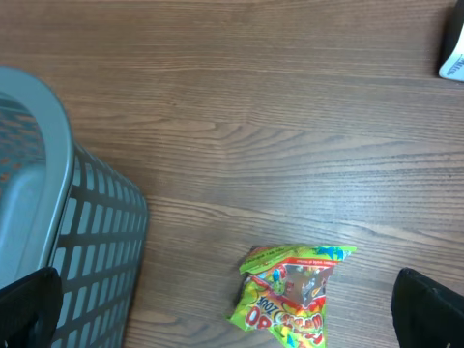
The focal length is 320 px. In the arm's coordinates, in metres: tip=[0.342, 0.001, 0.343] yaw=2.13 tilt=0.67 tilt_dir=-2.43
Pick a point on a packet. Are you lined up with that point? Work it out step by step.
Packet: pixel (280, 307)
Going straight down, the gripper lands at: (252, 251)
Offset right in the image ≈ 0.034 m
Offset up in the image ≈ -0.067 m
Image right, in the arm's axes = (cos(yaw), sin(yaw)) = (cos(2.13), sin(2.13)) = (-0.531, 0.848)
Image up, in the arm's axes = (-sin(yaw), cos(yaw)) = (-0.848, -0.531)
Move = offset right · image right + offset up · image up = 0.034 · (-0.531, 0.848) + (-0.067) · (-0.848, -0.531) = (0.039, 0.064) m
Target = tip + move = (0.342, 0.001) + (0.039, 0.064) = (0.381, 0.065) m
Length of the move = √(0.039² + 0.064²) = 0.075 m
Lined up (within 0.02 m)? 0.075 ≥ 0.02, so no
